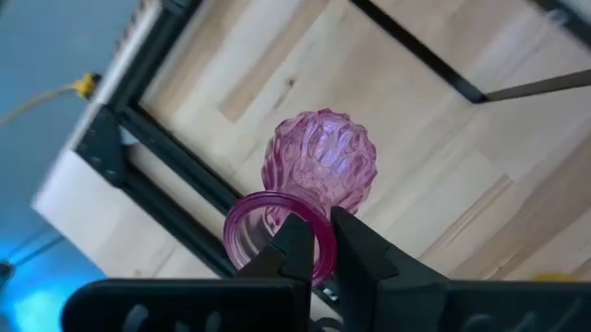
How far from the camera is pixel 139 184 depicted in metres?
0.297

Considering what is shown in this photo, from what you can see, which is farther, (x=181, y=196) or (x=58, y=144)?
(x=58, y=144)

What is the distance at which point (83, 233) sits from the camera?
1.112ft

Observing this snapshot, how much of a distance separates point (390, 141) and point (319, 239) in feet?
0.648

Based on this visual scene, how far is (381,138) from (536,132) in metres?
0.124

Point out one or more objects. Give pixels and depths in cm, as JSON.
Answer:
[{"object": "bumpy pink vase", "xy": [319, 166], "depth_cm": 11.8}]

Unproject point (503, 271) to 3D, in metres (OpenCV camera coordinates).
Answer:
(0.185, 0.093, 0.265)

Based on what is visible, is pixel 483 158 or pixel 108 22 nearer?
pixel 483 158

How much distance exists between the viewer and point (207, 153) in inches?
11.72

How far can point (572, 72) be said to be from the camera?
9.14 inches

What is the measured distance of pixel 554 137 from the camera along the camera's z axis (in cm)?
24.2

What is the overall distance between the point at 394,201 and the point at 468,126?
0.292 ft

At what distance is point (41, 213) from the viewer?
35.0 centimetres

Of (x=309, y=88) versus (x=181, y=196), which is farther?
(x=181, y=196)

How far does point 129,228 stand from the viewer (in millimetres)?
327

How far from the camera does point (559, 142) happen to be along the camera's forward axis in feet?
0.793

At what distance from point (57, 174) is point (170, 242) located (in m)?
0.152

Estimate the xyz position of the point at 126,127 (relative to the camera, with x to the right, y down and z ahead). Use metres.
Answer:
(-0.166, -0.039, 0.289)
